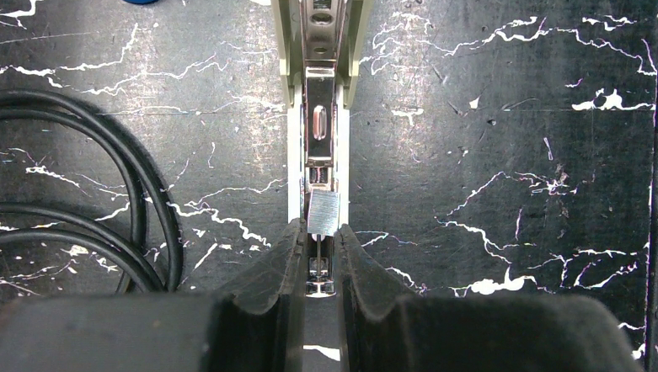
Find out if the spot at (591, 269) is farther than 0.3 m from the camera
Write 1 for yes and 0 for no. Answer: 0
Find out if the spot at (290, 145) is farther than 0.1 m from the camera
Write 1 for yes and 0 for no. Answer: 1
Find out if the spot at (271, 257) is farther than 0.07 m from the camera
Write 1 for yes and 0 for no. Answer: 1
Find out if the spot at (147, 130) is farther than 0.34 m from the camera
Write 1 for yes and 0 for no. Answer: 0
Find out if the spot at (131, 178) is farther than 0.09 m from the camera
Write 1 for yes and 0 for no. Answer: 1
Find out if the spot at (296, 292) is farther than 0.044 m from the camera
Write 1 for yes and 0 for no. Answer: 1
